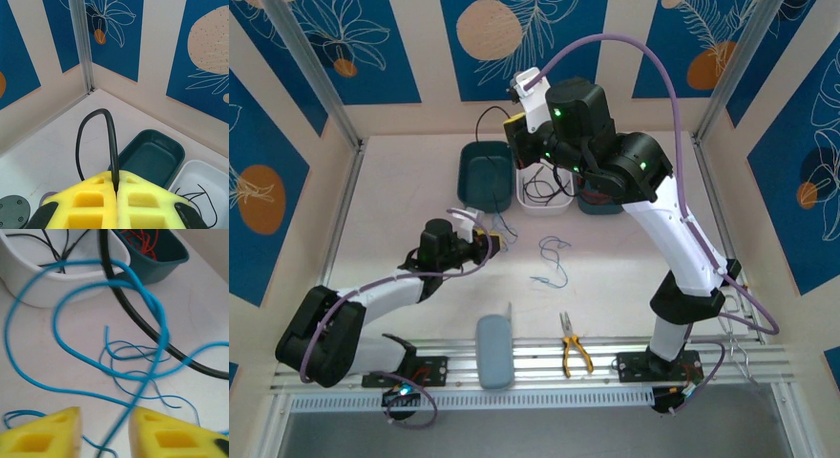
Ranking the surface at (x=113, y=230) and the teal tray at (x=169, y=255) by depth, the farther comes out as the teal tray at (x=169, y=255).
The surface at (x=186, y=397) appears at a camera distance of 0.295 metres.
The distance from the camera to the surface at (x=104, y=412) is 0.224 metres.
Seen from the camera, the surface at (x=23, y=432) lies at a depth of 0.070 metres.
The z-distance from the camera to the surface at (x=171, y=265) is 0.348 metres.
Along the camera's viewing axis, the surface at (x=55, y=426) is 0.074 metres out.
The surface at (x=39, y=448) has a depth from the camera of 0.069 metres.
